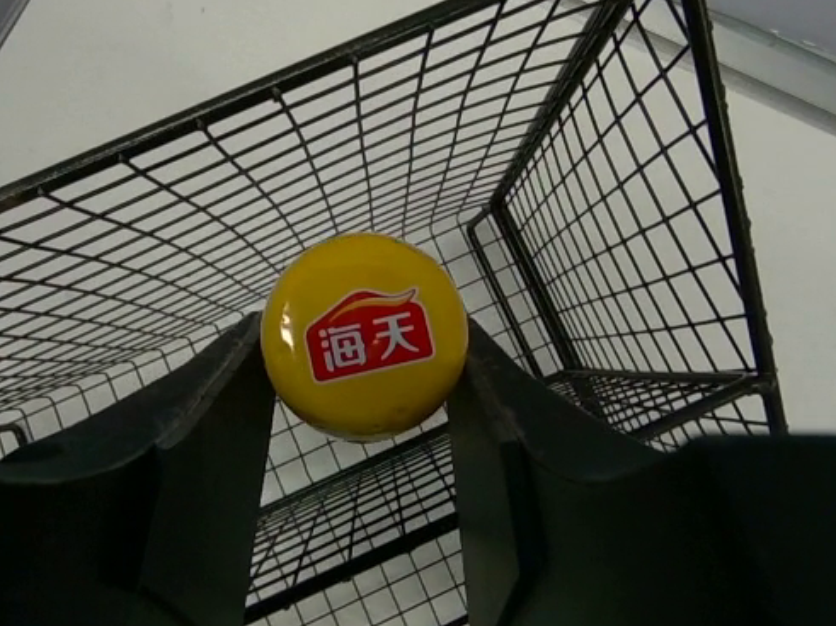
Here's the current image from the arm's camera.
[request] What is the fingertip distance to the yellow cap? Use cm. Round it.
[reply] 5
